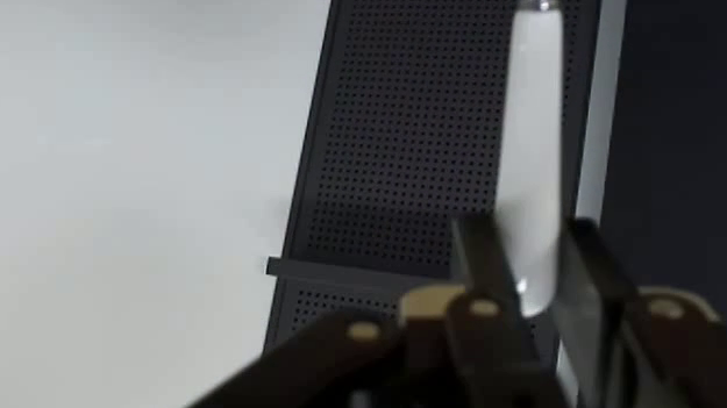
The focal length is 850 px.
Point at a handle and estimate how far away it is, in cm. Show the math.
Location: (529, 199)
Opposite edges: (500, 161), (559, 162)
Span in pixels = sqrt((559 - 500)^2 + (162 - 161)^2) = 59 px
Actual span: about 1.1 cm
Distance = focal length * actual span / span in pixels = 850 * 1.1 / 59 = 15.8 cm
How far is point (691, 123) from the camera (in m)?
0.827
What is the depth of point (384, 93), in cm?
99.5
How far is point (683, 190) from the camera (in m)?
0.816
